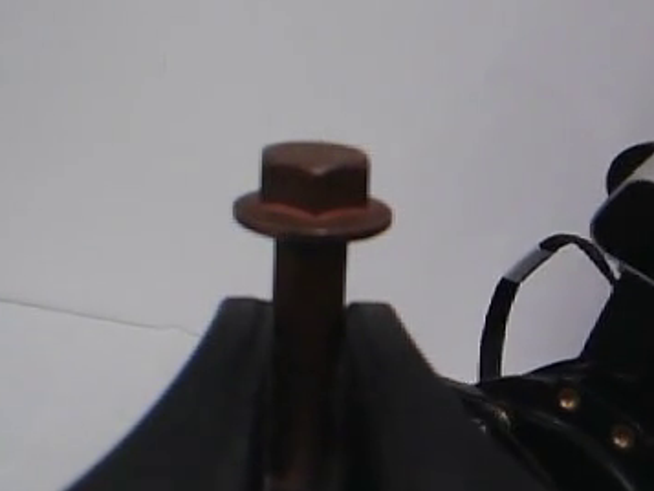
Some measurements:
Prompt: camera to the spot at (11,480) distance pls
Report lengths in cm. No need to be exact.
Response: From the lens, the spot at (11,480) is about 54 cm away.

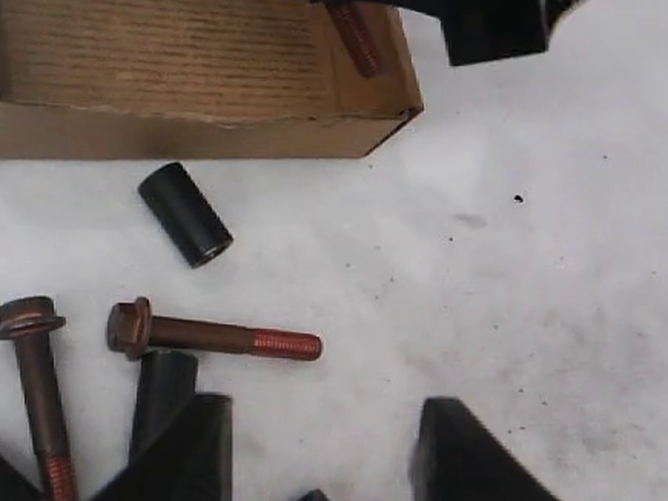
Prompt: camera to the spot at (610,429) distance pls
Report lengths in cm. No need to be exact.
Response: From the lens, the spot at (610,429) is about 33 cm away.

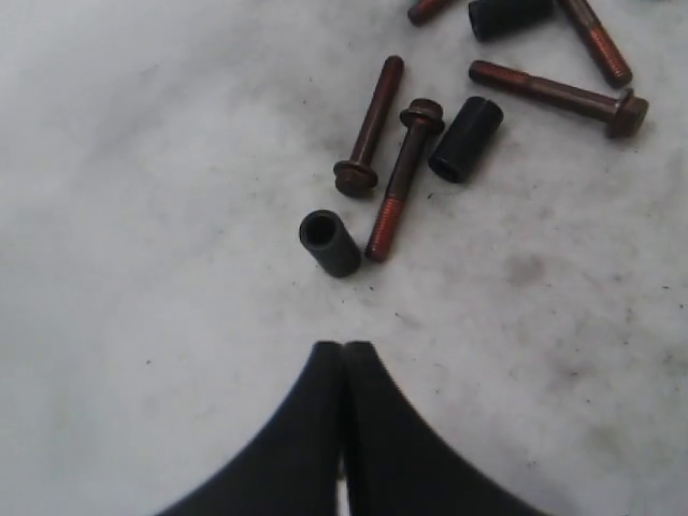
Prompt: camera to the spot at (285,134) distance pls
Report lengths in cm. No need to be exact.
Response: From the lens, the spot at (285,134) is about 26 cm away.

